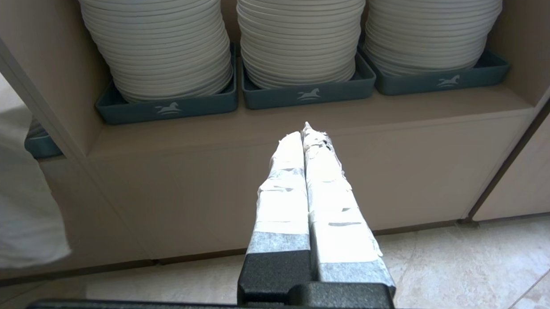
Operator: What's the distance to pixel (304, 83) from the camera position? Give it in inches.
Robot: 21.3
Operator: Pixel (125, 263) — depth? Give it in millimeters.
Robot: 737
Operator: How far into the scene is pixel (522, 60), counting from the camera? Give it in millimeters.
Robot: 539
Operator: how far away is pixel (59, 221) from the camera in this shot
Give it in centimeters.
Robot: 53.9
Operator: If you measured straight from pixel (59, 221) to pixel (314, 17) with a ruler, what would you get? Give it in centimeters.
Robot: 58.8
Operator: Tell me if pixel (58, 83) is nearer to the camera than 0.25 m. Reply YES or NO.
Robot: NO.
